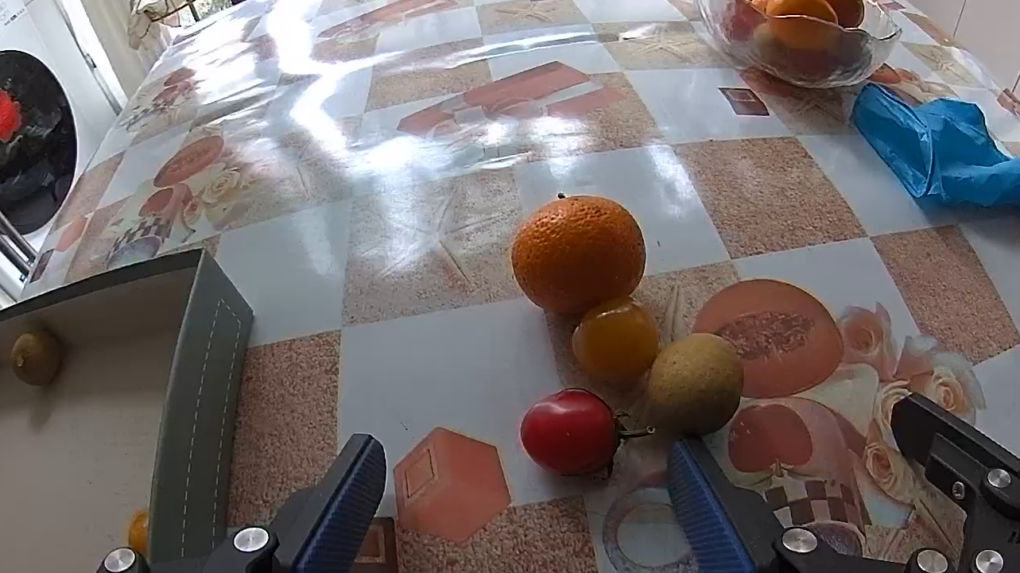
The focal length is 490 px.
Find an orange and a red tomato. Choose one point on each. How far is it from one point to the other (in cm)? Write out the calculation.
Orange: at (579, 248), depth ≈ 12.5 cm
Red tomato: at (570, 427), depth ≈ 11.1 cm
Difference across the image ≈ 4.3 cm
Depth difference = 12.5 - 11.1 = 1.4 cm
Straight-line distance = sqrt(difference across the image^2 + depth difference^2) = sqrt(4.3^2 + 1.4^2) = 4.5 cm
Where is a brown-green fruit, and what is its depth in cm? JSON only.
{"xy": [694, 381], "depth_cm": 11.3}
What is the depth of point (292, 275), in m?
0.17
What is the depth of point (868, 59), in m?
0.18
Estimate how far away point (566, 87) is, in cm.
22.0
